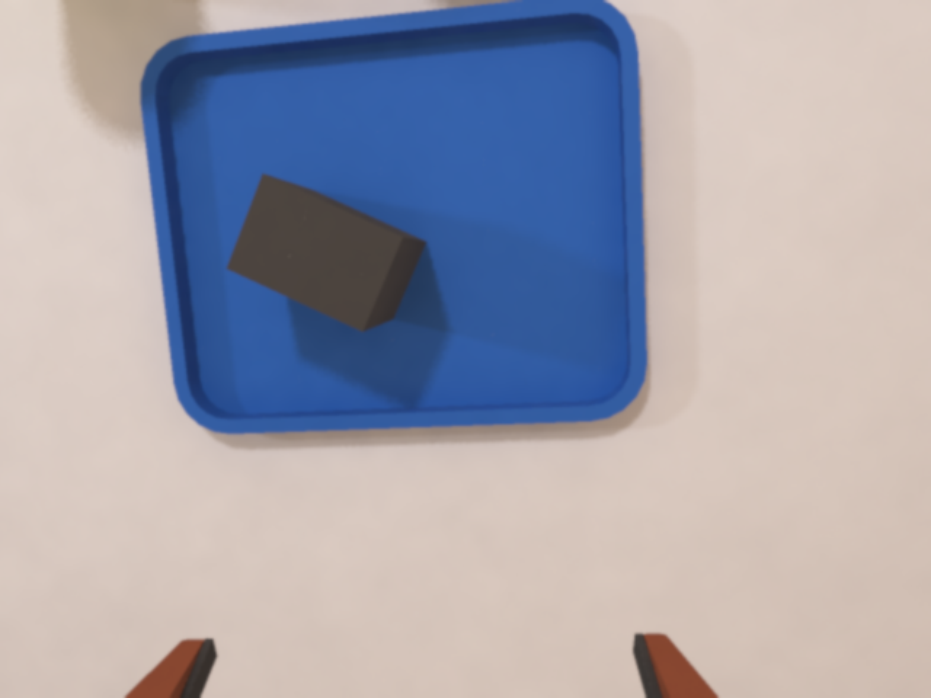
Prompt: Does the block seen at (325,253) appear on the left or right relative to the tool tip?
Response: The block seen at (325,253)? left.

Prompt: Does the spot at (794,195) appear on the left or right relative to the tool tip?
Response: The spot at (794,195)? right.

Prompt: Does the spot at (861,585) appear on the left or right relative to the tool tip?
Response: The spot at (861,585)? right.

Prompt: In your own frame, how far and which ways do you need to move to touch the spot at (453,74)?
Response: Approximately 0.4 centimeters right, 10.7 centimeters up and 25.4 centimeters forward.

